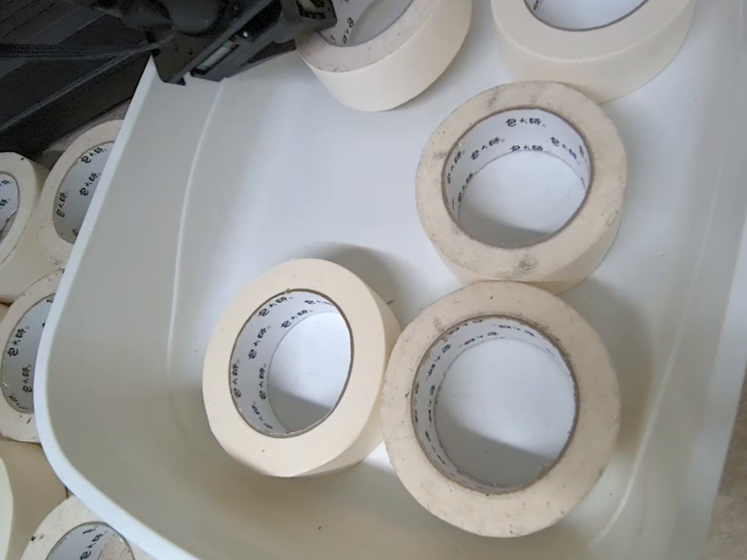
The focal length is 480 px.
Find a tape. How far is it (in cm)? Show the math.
Location: (609, 185)
Opposite edges: (417, 169), (623, 197)
Apparent size = sqrt((623 - 417)^2 + (197 - 169)^2) = 208 px
Real size: about 11.2 cm
Depth = focal length * real size / apparent size = 480 * 11.2 / 208 = 25.8 cm
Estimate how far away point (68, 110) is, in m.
0.420
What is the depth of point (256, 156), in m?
0.355
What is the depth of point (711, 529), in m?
0.228
